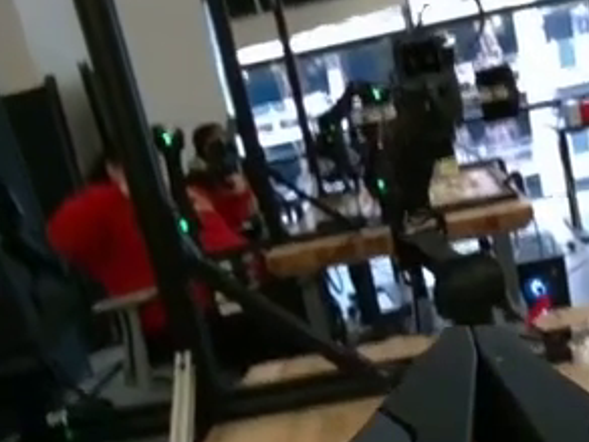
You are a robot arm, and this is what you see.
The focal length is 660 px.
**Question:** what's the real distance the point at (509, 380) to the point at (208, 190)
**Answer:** 2.61 meters.

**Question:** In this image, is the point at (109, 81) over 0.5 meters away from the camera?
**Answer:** Yes.

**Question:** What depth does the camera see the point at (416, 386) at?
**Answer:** 0.08 meters.

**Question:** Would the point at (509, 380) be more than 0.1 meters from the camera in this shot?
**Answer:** No.

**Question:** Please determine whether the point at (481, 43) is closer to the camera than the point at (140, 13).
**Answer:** No.

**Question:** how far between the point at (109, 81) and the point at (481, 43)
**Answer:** 4.10 meters.

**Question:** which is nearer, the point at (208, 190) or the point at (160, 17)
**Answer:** The point at (208, 190).

